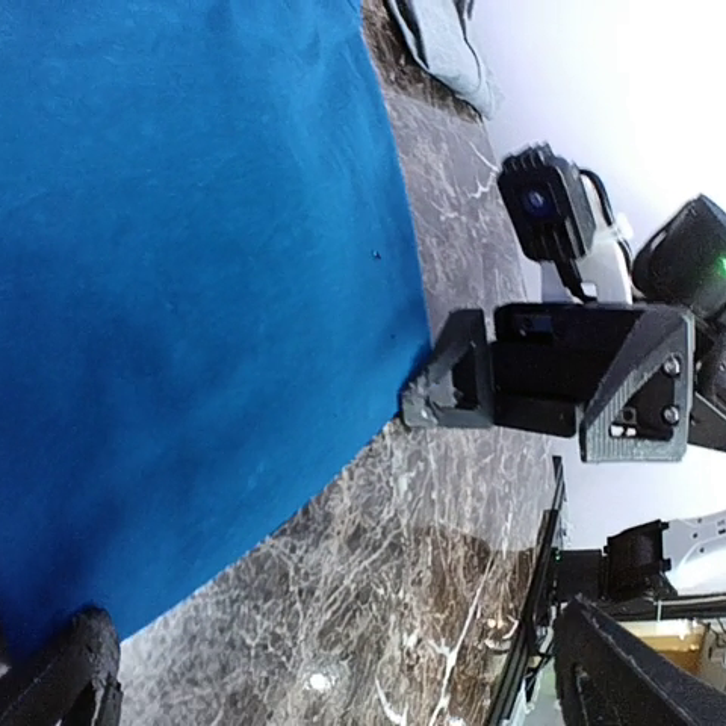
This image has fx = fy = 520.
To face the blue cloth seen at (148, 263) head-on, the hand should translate 1.7 inches left and 2.5 inches up.
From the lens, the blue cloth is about 4.4 inches away.
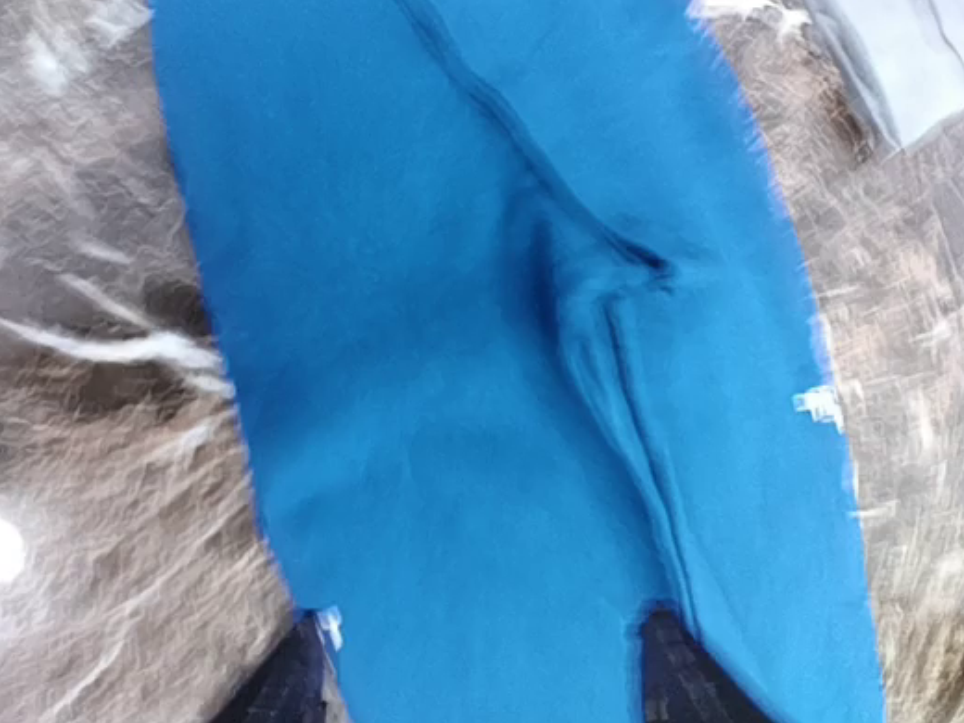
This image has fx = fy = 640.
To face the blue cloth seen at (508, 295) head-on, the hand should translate 0.4 inches right and 0.3 inches up.
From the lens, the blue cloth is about 7.7 inches away.
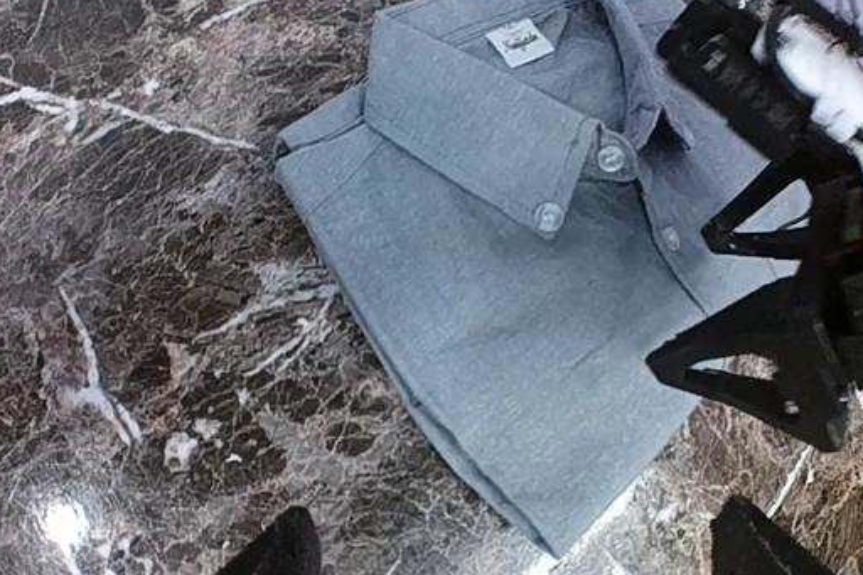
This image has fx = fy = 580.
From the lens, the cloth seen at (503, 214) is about 9.7 inches away.
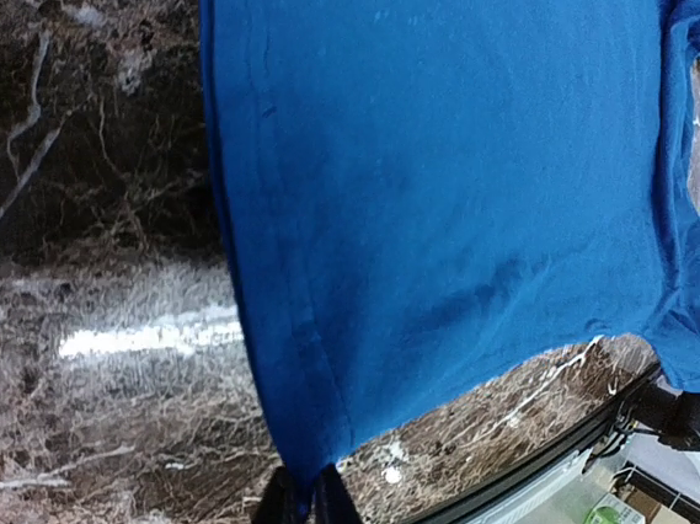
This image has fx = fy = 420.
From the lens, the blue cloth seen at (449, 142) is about 7.2 inches away.
